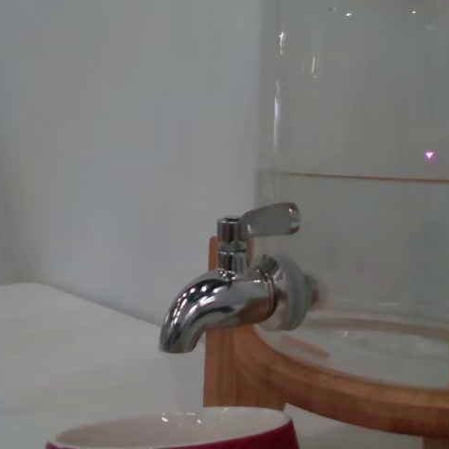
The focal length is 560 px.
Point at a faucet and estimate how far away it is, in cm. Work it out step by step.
Position in the image: (270, 292)
Edges: (217, 222), (240, 325)
Apparent size = sqrt((240 - 217)^2 + (325 - 222)^2) = 106 px
Actual size ≈ 4.3 cm
Depth = focal length * actual size / apparent size = 560 * 4.3 / 106 = 22.7 cm
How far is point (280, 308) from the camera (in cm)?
23.4
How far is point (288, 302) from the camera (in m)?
0.233
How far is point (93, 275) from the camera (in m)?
0.683
